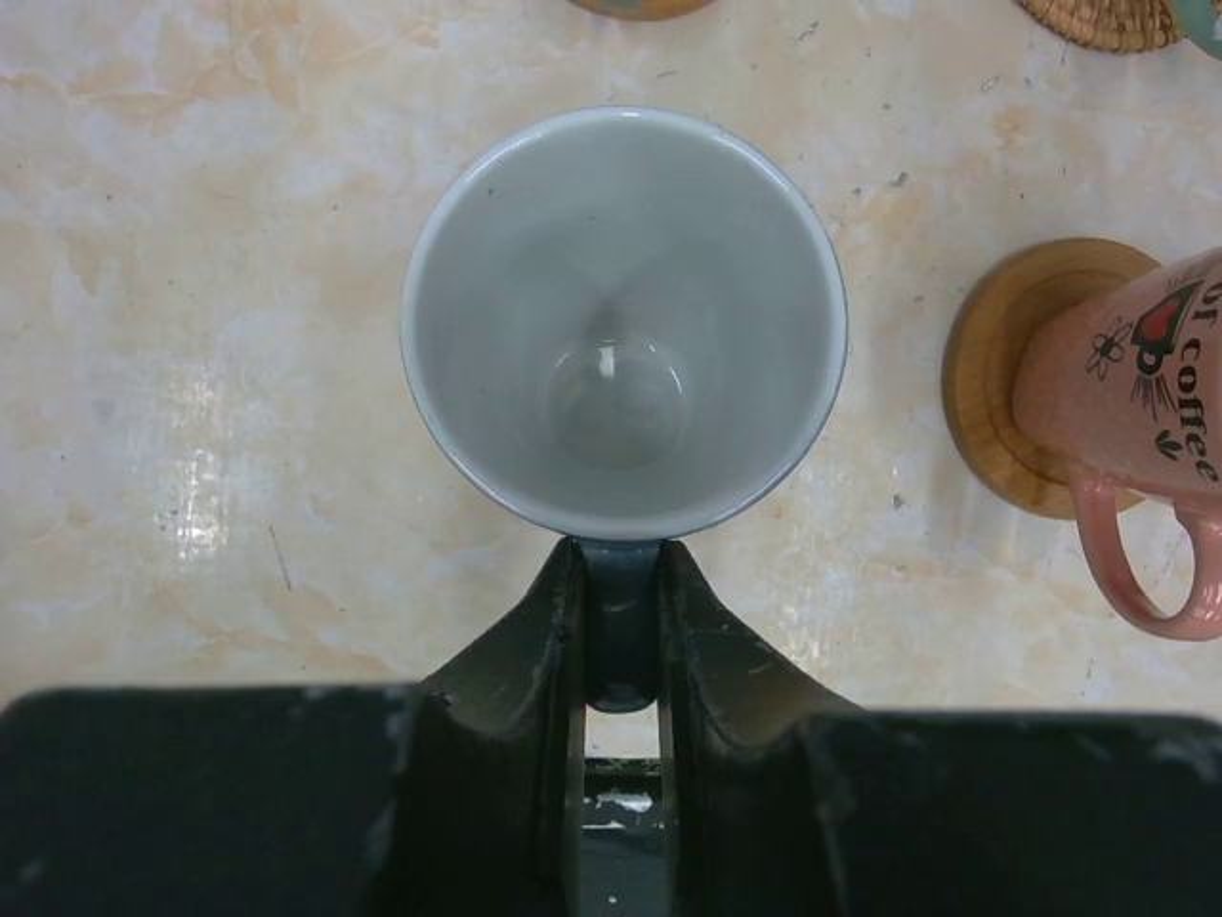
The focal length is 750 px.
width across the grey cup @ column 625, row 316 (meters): 0.067
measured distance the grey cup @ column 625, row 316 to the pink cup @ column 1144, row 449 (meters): 0.126
